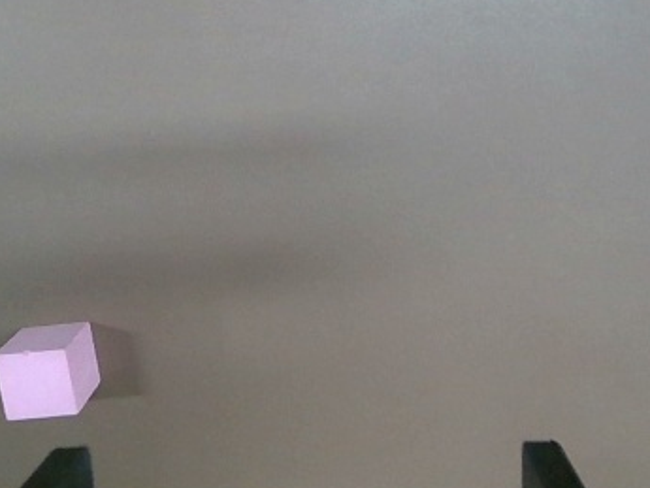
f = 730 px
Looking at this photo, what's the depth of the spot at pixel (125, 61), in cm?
60.3
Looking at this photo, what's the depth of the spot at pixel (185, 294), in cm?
65.8
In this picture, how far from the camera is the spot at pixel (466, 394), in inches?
26.4
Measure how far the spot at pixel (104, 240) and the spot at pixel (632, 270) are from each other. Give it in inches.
18.2
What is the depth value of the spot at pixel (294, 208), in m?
0.630
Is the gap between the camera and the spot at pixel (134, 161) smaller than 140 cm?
Yes.
